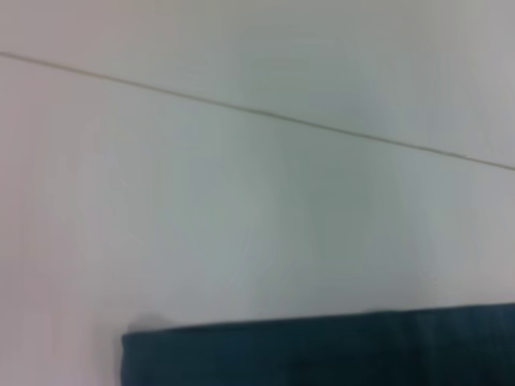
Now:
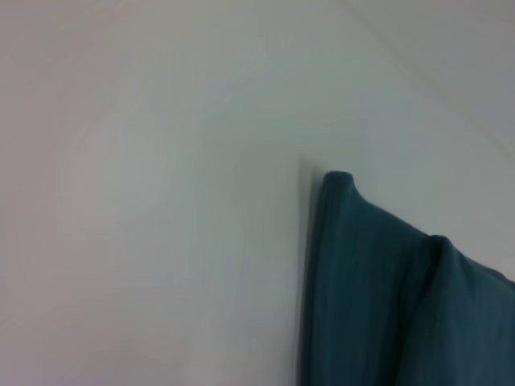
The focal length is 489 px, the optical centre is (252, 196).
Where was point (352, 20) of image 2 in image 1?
[151, 102]
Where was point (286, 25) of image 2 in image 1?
[59, 161]
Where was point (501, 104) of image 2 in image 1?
[377, 86]
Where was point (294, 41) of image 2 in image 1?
[73, 175]
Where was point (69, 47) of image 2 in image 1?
out of view
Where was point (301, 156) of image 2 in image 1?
[102, 313]
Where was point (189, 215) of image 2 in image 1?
out of view
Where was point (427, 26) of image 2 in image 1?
[259, 47]
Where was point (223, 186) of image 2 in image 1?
out of view
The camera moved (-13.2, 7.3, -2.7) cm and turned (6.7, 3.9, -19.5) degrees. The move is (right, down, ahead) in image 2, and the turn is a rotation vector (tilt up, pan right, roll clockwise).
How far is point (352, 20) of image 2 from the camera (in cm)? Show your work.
In image 1: (151, 102)
Lens distortion: small
With the camera's turn undone = (151, 102) rotated by (-6.7, -3.9, 19.5) degrees = (146, 125)
Shift in x = 146 - 352 = -206 px
Pixels from centre = 146 - 252 = -106 px
Depth = (focal length * move right - pixels from centre * move ahead) / shift = (489 * (-13.2) - (-106) * (-2.7)) / (-206) = (-6454.8 - 286.2) / (-206) = -6741 / (-206) = 32.7 cm
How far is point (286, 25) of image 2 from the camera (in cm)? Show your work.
In image 1: (59, 161)
Lens distortion: small
With the camera's turn undone = (59, 161) rotated by (-6.7, -3.9, 19.5) degrees = (36, 148)
Shift in x = 36 - 286 = -250 px
Pixels from centre = 36 - 252 = -216 px
Depth = (focal length * move right - pixels from centre * move ahead) / shift = (489 * (-13.2) - (-216) * (-2.7)) / (-250) = (-6454.8 - 583.2) / (-250) = -7038 / (-250) = 28.2 cm
